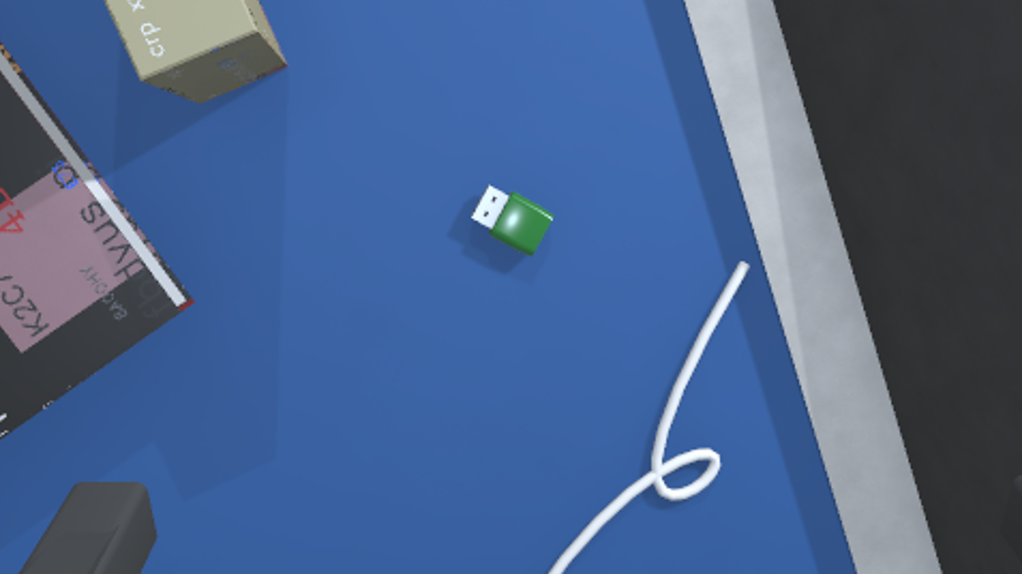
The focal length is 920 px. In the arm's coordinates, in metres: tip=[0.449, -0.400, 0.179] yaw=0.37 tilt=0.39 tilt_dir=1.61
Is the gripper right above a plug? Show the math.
Plug: at (513, 219)
Spot straight below the gripper: (443, 282)
Error right in the picture ≈ 0.026 m
Error up in the picture ≈ 0.024 m
Picture right, in the arm's axes = (cos(yaw), sin(yaw)) = (cos(0.37), sin(0.37)) = (0.932, 0.362)
Picture up, in the arm's axes = (-sin(yaw), cos(yaw)) = (-0.362, 0.932)
Move = error right * picture right + error up * picture up = 0.026 * (0.932, 0.362) + 0.024 * (-0.362, 0.932) = (0.016, 0.032) m
Goal = tip + move = (0.449, -0.400) + (0.016, 0.032) = (0.465, -0.368) m
Length of the move = sqrt(0.016^2 + 0.032^2) = 0.036 m
Lined up (within 0.02 m)? 0.036 >= 0.02, so no
